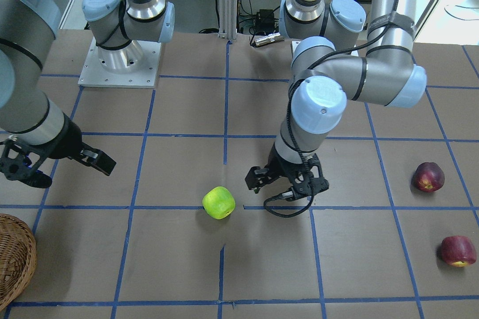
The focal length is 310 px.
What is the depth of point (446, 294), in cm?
76.8
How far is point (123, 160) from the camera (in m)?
0.91
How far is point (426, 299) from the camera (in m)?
0.76
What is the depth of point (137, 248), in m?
0.79
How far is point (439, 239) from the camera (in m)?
0.83
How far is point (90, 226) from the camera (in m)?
0.81
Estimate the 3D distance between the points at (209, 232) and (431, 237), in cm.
60.1
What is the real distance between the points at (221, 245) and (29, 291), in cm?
45.7
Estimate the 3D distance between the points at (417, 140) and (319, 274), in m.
0.55
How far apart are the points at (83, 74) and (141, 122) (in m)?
0.29
